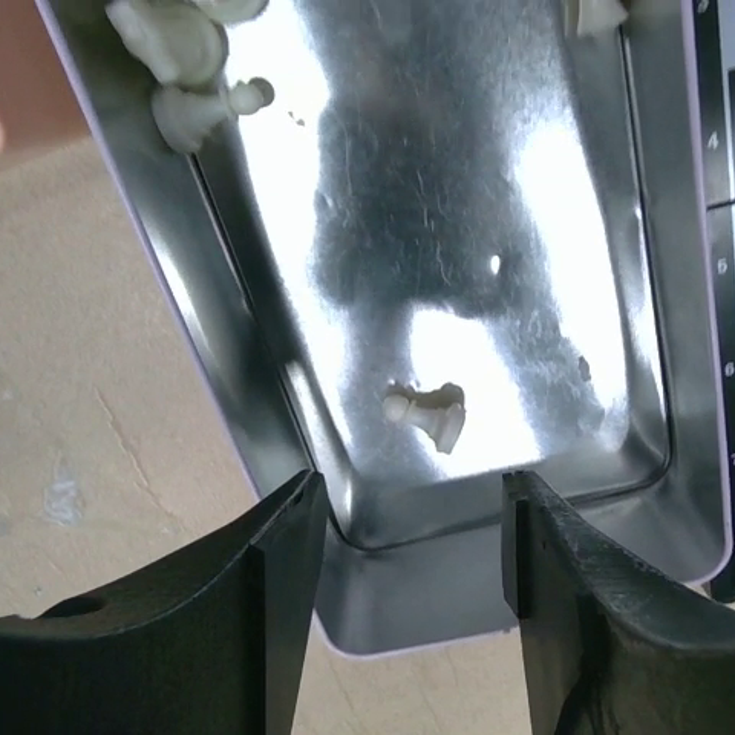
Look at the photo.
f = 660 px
Measured at the fingertips, my distance to the toppled white pawn at 440,421 is 54 mm.
